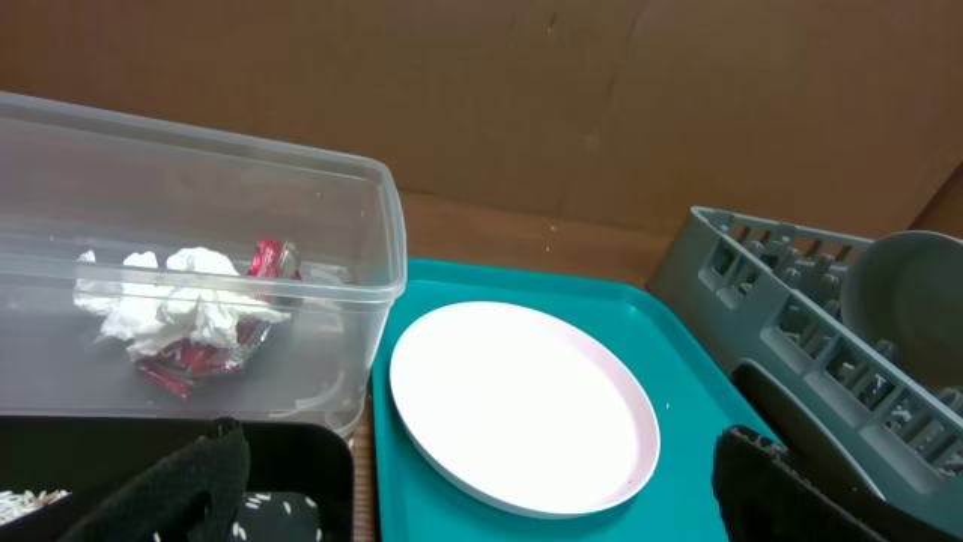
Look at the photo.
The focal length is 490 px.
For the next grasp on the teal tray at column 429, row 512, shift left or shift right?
Left.
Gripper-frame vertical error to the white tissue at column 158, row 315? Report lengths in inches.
Down by 1.6 in.
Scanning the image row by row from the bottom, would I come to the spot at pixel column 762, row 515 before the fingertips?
Yes.
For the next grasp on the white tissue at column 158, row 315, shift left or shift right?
Left.
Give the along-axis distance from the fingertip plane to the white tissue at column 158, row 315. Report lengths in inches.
Roughly 4.6 in.
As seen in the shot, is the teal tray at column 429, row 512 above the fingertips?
No.
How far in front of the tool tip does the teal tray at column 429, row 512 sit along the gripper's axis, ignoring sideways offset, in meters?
Roughly 0.105 m.
